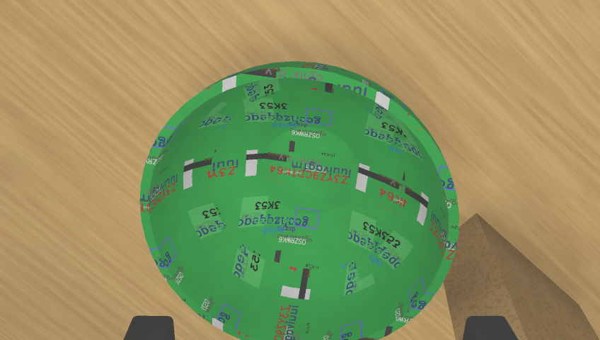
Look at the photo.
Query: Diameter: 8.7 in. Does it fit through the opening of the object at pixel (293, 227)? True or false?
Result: false
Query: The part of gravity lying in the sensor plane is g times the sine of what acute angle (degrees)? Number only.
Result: 24
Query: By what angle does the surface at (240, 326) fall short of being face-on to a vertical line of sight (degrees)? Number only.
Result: 89
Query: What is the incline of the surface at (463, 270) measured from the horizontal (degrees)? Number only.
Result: 90
